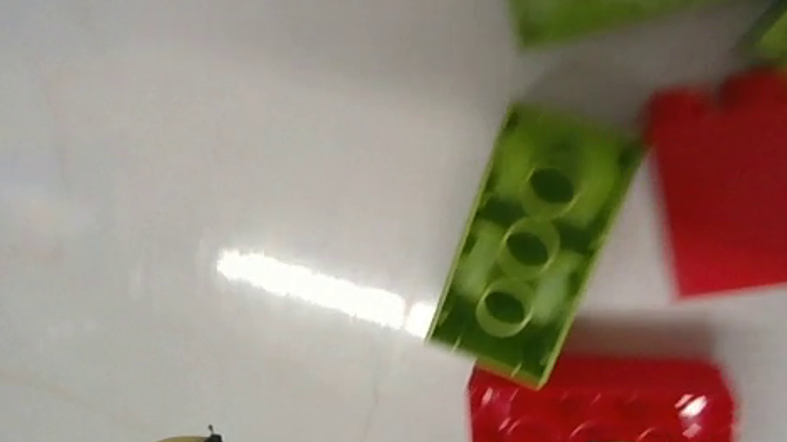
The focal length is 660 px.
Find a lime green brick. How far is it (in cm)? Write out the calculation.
Position in the image: (557, 177)
Opposite edges: (479, 361), (581, 119)
Size in the image = √((581 − 479)² + (361 − 119)²) = 263 px
Physical size ≈ 6.3 cm
Distance = focal length × physical size ÷ size in the image = 660 × 6.3 ÷ 263 = 15.8 cm
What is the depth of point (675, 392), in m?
0.16
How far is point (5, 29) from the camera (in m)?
0.20
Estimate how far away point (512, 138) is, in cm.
15.3
